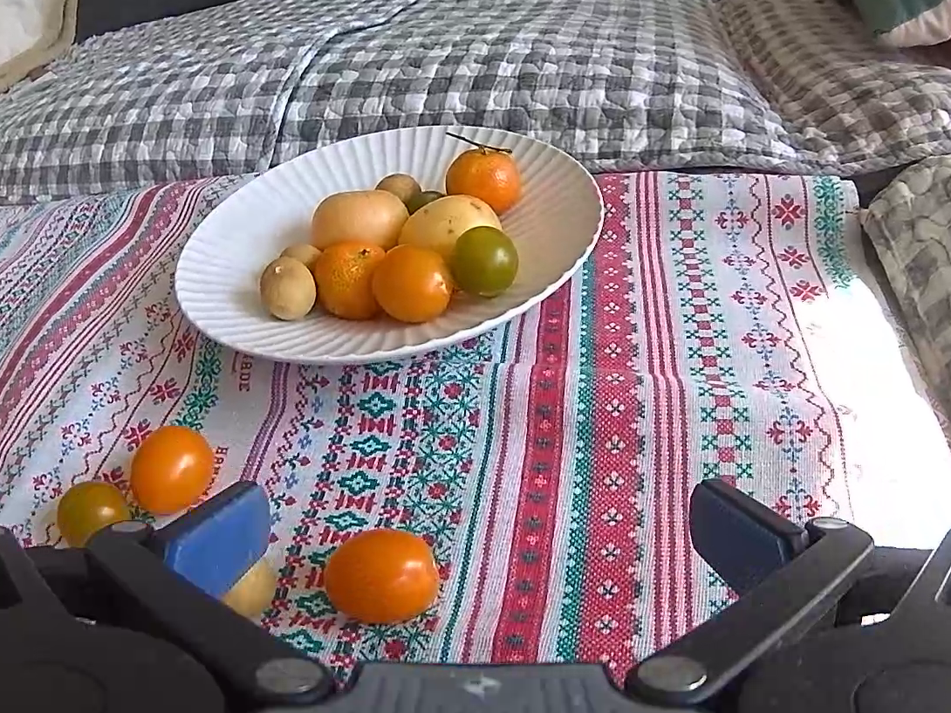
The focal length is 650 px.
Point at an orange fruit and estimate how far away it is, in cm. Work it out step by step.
Position in the image: (345, 267)
Opposite edges: (342, 317), (351, 242)
Size in the image = √((351 - 342)² + (317 - 242)²) = 76 px
True size ≈ 3.4 cm
Depth = focal length · true size / size in the image = 650 · 3.4 / 76 = 29.1 cm
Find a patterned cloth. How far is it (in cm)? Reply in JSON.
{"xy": [724, 338], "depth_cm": 27.1}
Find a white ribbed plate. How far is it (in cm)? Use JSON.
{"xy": [554, 223], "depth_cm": 31.1}
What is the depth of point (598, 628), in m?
0.181
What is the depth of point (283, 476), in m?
0.247
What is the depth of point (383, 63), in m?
0.458
